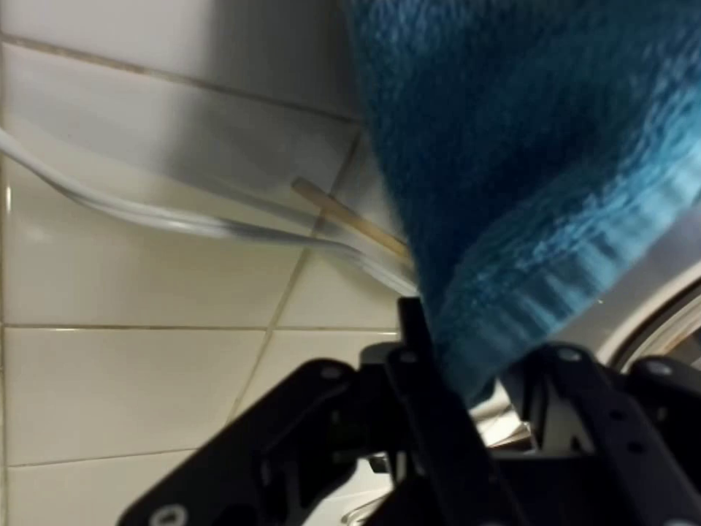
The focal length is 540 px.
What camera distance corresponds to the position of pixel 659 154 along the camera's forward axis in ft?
0.32

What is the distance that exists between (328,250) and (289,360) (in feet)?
0.27

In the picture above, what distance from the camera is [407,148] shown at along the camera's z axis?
0.14 m

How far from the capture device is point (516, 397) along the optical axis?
5.57 inches

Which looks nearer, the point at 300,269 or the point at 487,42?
the point at 487,42

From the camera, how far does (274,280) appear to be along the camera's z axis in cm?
23.1

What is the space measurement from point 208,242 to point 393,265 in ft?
0.28

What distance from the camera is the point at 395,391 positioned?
11.3 centimetres

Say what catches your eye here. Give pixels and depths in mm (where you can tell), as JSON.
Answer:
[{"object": "pale cord", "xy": [147, 217]}, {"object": "blue terry towel", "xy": [550, 132], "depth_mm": 118}]

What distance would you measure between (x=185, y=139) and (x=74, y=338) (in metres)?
0.11

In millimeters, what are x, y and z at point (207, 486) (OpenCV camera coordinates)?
(-23, 36, 87)

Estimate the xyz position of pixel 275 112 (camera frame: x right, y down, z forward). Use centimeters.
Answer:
(-2.4, -4.8, 17.2)

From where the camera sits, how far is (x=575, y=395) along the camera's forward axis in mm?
102

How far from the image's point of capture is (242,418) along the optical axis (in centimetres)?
10.4

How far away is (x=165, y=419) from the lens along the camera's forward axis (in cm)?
28.7

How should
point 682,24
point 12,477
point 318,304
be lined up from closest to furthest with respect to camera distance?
point 682,24 < point 318,304 < point 12,477

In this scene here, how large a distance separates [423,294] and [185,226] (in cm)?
9.1

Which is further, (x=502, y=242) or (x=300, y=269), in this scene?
(x=300, y=269)
